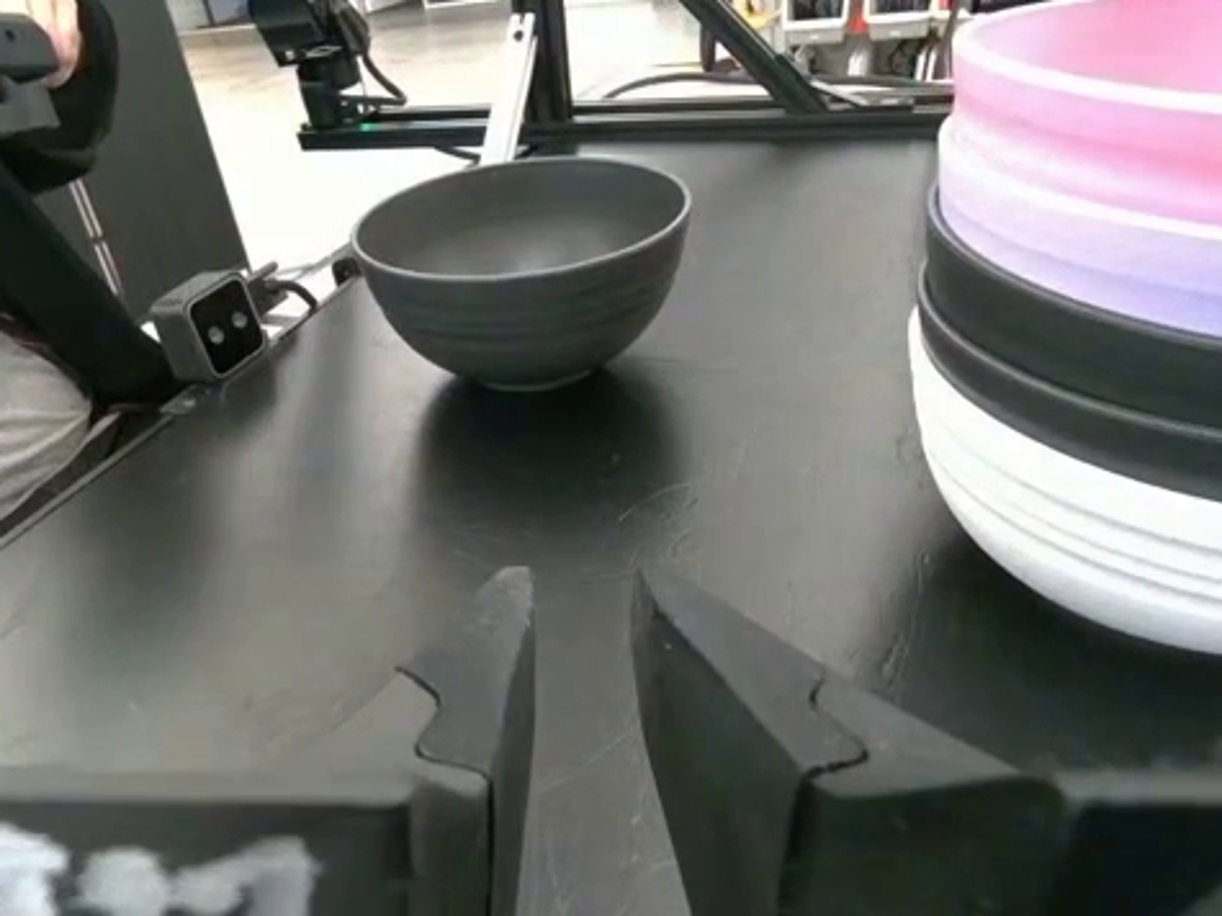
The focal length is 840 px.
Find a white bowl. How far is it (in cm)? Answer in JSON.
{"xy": [1179, 567], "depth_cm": 17.5}
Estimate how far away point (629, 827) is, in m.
0.207
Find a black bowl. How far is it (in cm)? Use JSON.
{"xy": [472, 286], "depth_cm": 31.1}
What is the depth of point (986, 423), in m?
0.205
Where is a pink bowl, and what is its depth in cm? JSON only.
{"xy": [1140, 93], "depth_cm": 14.8}
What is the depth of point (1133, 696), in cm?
21.8
